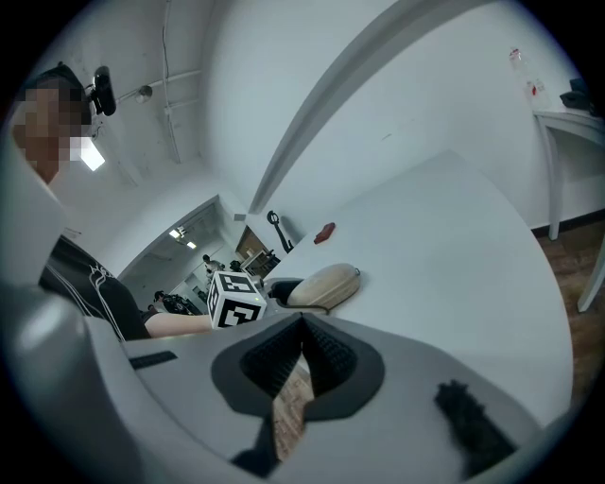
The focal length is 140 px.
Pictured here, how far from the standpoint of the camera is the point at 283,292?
0.997 ft

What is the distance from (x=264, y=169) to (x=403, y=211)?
1.352m

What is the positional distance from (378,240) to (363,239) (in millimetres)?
67

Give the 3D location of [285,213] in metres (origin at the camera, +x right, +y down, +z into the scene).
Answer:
(-0.236, -0.368, 1.897)

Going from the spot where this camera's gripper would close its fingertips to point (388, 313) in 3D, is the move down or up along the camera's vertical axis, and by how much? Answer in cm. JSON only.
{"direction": "down", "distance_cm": 5.0}

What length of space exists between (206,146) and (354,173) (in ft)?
7.443

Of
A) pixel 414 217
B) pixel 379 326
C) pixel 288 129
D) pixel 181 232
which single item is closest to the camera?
pixel 379 326

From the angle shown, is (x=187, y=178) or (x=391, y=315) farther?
(x=187, y=178)

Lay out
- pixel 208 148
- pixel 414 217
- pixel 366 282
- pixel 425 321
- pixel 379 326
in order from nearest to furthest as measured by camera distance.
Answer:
pixel 425 321 < pixel 379 326 < pixel 366 282 < pixel 414 217 < pixel 208 148

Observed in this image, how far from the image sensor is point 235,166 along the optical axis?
162.8 centimetres

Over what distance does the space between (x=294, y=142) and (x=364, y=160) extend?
24.33 inches

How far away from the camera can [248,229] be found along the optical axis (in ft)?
10.357

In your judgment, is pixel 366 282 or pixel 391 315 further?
pixel 366 282

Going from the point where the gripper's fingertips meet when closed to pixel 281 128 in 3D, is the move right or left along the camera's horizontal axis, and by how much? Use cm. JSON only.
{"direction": "left", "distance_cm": 16.2}

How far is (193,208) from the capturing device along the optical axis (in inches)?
76.56

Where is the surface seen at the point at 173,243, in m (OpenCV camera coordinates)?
(-4.922, 0.115, 4.316)

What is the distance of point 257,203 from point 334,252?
1.934 metres

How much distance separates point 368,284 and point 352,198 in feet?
3.339

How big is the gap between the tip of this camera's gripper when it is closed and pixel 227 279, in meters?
0.155

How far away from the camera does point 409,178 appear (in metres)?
0.564

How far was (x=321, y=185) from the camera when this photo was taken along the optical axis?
124.3 centimetres

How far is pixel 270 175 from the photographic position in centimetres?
151.7

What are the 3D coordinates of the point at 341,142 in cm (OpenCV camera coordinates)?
(27.0, -69.3, 87.6)

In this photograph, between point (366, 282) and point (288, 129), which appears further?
point (288, 129)

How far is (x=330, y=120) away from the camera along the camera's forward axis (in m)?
0.811

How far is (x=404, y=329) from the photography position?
0.448ft

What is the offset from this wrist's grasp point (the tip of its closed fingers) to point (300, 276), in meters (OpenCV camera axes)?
(-0.005, 0.077, 0.397)
